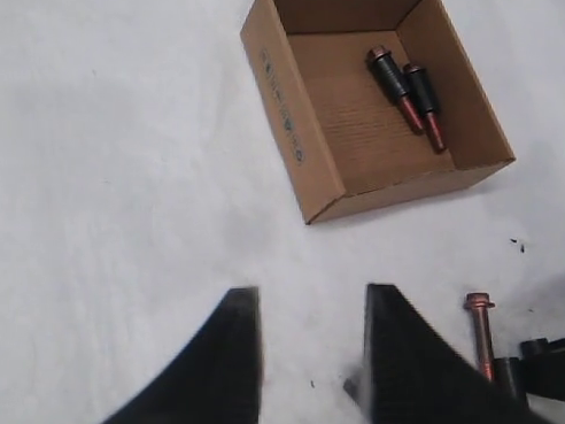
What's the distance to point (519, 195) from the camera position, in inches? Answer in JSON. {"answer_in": 17.8}
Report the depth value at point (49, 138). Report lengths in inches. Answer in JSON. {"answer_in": 12.9}
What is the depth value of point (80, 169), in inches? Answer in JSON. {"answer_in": 12.9}
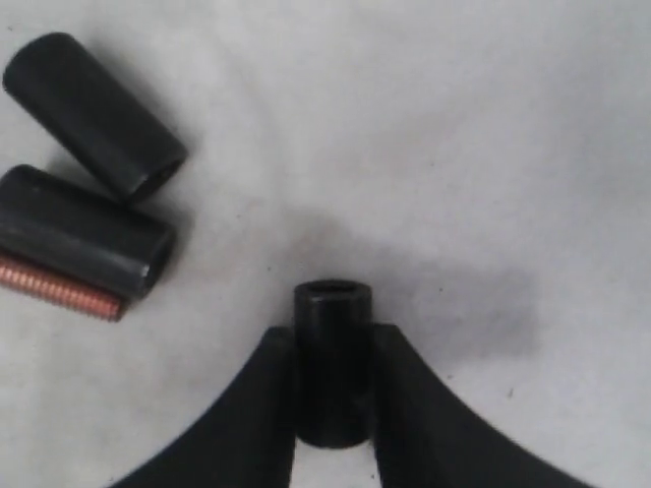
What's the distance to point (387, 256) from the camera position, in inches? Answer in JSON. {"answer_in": 5.0}
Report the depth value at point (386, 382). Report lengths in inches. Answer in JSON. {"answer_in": 3.6}
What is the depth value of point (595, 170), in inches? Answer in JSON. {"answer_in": 5.2}
